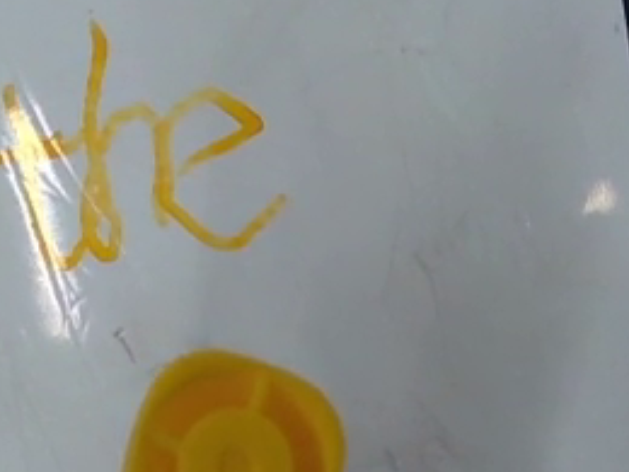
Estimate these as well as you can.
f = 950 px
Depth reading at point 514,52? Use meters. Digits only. 0.17
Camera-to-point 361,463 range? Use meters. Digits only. 0.19
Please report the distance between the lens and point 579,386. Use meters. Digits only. 0.18
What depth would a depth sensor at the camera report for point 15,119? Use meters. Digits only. 0.18
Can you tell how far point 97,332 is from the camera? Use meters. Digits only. 0.19
